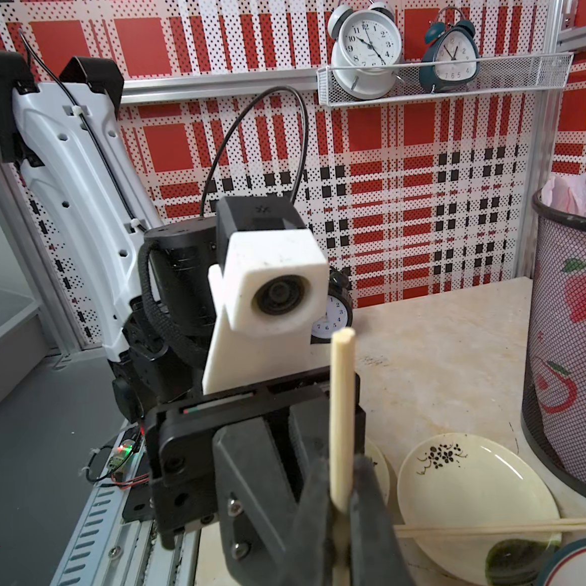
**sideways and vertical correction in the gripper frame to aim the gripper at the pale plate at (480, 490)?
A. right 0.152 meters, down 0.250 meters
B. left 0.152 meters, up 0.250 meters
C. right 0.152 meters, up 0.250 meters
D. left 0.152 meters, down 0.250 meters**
A.

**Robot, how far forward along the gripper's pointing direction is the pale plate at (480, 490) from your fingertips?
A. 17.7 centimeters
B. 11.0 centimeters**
A.

